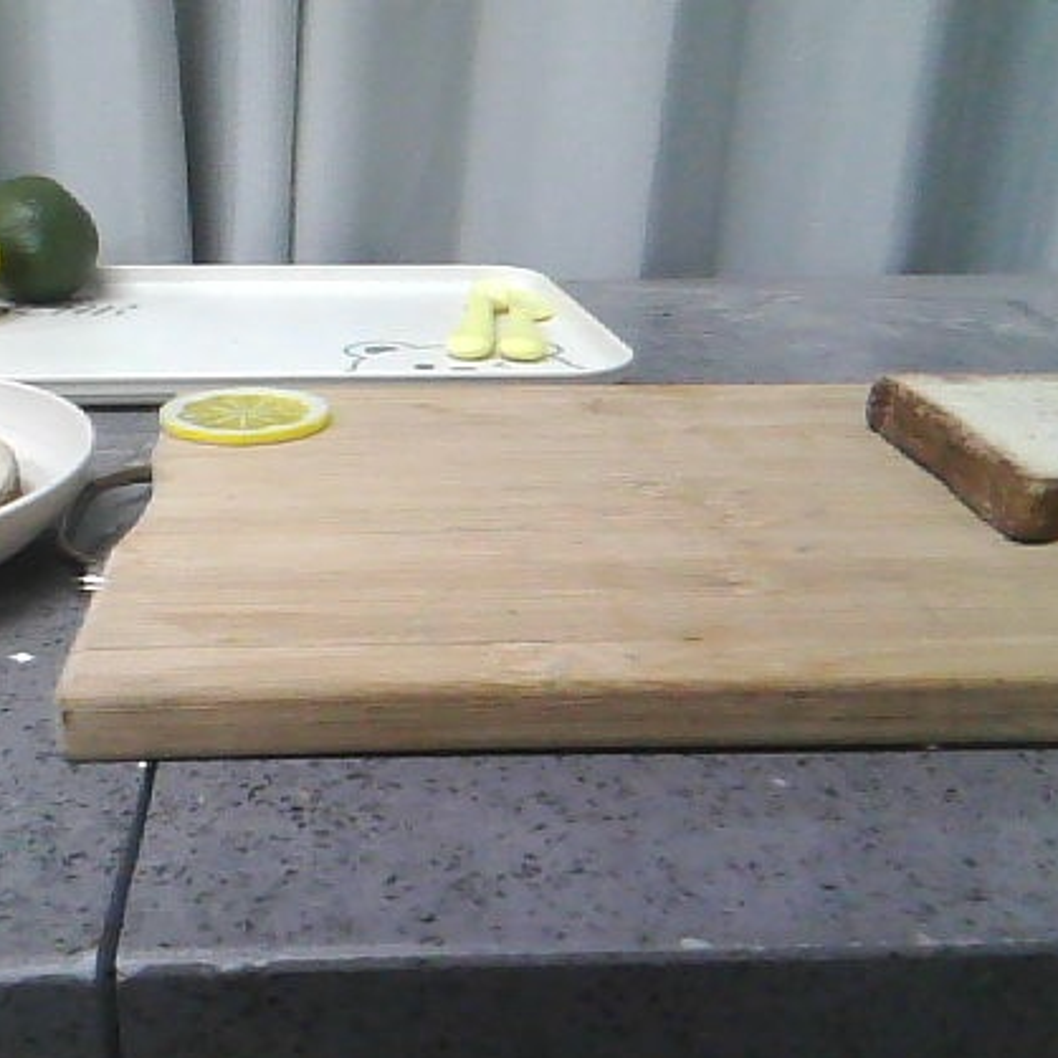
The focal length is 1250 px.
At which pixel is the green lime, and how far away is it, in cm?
(44, 231), 65.6 cm
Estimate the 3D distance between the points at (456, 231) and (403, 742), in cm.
65.3
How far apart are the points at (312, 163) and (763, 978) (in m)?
0.658
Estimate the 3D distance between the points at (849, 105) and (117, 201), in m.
0.466
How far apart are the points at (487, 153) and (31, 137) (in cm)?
29.7
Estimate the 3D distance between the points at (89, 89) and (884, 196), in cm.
50.2
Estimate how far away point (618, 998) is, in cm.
21.1
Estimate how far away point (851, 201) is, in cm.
80.8
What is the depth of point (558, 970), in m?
0.208
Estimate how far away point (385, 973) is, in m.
0.207
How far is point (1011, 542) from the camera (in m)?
0.324
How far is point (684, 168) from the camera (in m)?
0.819
